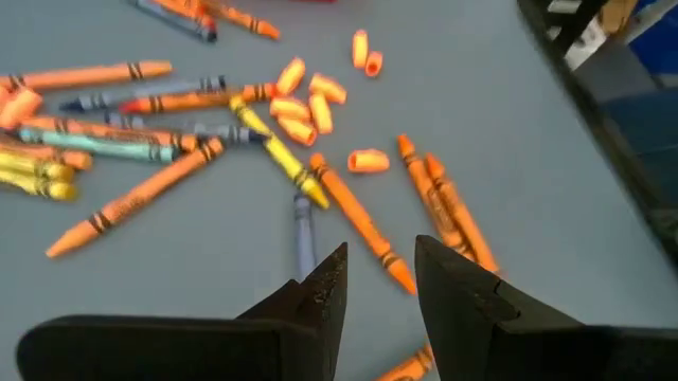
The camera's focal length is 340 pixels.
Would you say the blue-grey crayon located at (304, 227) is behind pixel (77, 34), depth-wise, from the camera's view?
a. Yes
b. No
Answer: b
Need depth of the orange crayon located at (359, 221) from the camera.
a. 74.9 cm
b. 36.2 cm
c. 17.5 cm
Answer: c
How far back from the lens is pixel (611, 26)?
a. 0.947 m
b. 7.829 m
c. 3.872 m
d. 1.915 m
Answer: a
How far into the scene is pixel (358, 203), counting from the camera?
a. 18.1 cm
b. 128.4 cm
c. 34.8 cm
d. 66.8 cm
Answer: a
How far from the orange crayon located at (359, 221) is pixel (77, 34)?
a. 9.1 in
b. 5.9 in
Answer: a
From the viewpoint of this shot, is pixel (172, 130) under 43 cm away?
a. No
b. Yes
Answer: b
